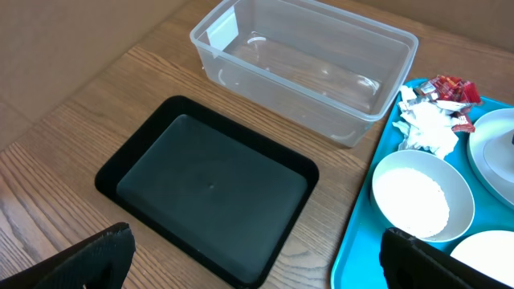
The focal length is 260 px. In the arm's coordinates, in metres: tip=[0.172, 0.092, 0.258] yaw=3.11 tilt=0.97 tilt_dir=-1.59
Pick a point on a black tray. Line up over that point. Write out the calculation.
Black tray: at (214, 185)
Spot straight below the gripper: (259, 276)
Gap right in the picture ~ -0.067 m
Gap up in the picture ~ 0.123 m
Picture right, in the arm's axes = (cos(yaw), sin(yaw)) = (cos(3.11), sin(3.11)) = (-1.000, 0.032)
Picture up, in the arm's axes = (-sin(yaw), cos(yaw)) = (-0.032, -1.000)
Move = gap right * picture right + gap up * picture up = -0.067 * (-1.000, 0.032) + 0.123 * (-0.032, -1.000) = (0.063, -0.125) m
Target = tip + move = (0.172, 0.092) + (0.063, -0.125) = (0.235, -0.033) m
Distance to move = sqrt(0.063**2 + (-0.125)**2) = 0.140 m
Already lined up (within 0.02 m)? 0.140 >= 0.02, so no
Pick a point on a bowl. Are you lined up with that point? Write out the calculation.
Bowl: at (416, 160)
Spot straight below the gripper: (259, 276)
Gap right in the picture ~ 0.218 m
Gap up in the picture ~ 0.145 m
Picture right, in the arm's axes = (cos(yaw), sin(yaw)) = (cos(3.11), sin(3.11)) = (-1.000, 0.032)
Picture up, in the arm's axes = (-sin(yaw), cos(yaw)) = (-0.032, -1.000)
Move = gap right * picture right + gap up * picture up = 0.218 * (-1.000, 0.032) + 0.145 * (-0.032, -1.000) = (-0.223, -0.138) m
Target = tip + move = (0.172, 0.092) + (-0.223, -0.138) = (-0.051, -0.046) m
Distance to move = sqrt((-0.223)**2 + (-0.138)**2) = 0.262 m
Lined up (within 0.02 m)? 0.262 >= 0.02, so no
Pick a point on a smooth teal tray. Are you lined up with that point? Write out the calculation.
Smooth teal tray: at (357, 273)
Spot straight below the gripper: (259, 276)
Gap right in the picture ~ 0.124 m
Gap up in the picture ~ 0.005 m
Picture right, in the arm's axes = (cos(yaw), sin(yaw)) = (cos(3.11), sin(3.11)) = (-1.000, 0.032)
Picture up, in the arm's axes = (-sin(yaw), cos(yaw)) = (-0.032, -1.000)
Move = gap right * picture right + gap up * picture up = 0.124 * (-1.000, 0.032) + 0.005 * (-0.032, -1.000) = (-0.124, -0.001) m
Target = tip + move = (0.172, 0.092) + (-0.124, -0.001) = (0.048, 0.091) m
Distance to move = sqrt((-0.124)**2 + (-0.001)**2) = 0.124 m
Lined up (within 0.02 m)? 0.124 >= 0.02, so no
